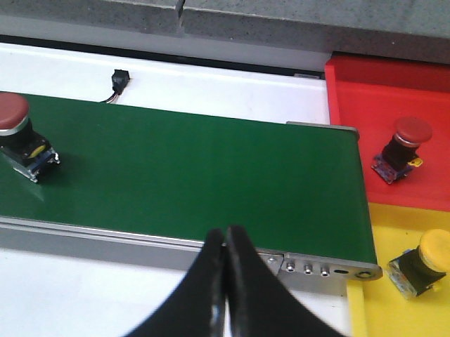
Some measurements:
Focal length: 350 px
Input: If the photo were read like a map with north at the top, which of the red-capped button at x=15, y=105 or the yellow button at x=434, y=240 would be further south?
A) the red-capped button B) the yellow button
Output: B) the yellow button
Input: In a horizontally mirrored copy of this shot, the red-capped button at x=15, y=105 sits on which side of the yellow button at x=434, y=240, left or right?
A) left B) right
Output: B) right
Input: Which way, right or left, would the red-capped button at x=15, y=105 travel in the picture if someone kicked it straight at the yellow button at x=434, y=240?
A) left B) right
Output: B) right
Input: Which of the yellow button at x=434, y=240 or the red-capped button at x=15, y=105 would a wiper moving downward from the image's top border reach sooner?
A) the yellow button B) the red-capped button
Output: B) the red-capped button
